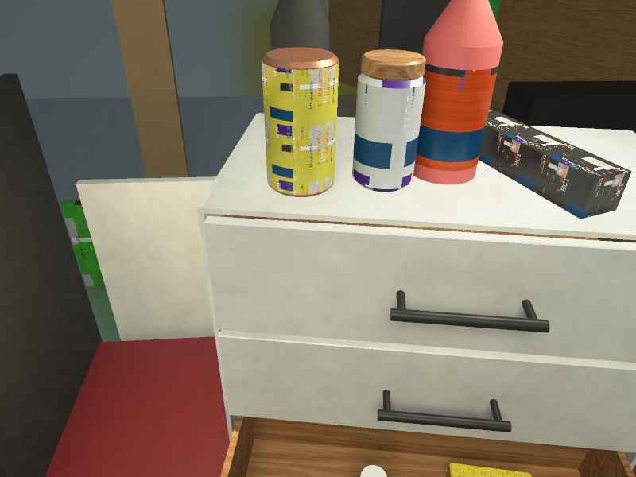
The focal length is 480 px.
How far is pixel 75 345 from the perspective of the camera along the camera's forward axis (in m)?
0.923

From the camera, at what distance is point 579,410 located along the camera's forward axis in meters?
0.505

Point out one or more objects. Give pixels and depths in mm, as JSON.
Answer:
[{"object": "can", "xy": [300, 119], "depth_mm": 403}, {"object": "box", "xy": [552, 167], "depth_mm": 437}, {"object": "jar", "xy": [388, 118], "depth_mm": 415}]

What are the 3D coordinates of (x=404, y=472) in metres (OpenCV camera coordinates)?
(0.118, 0.321, 0.653)

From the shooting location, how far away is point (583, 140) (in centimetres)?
58.4

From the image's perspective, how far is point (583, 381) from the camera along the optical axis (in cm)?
48.2

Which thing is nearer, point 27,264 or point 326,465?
point 326,465

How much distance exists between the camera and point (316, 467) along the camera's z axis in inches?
25.90

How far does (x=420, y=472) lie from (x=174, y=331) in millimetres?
788

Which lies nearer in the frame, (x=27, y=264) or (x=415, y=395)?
(x=415, y=395)

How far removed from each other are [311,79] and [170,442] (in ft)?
2.365

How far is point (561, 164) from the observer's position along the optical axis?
427 mm

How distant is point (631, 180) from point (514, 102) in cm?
171.7

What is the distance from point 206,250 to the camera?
452mm

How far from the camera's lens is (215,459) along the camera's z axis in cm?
82.2

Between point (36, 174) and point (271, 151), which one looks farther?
point (36, 174)

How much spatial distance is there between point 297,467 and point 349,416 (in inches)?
6.63

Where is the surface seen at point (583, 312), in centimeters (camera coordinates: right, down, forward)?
(24.3, 6.7, 43.5)
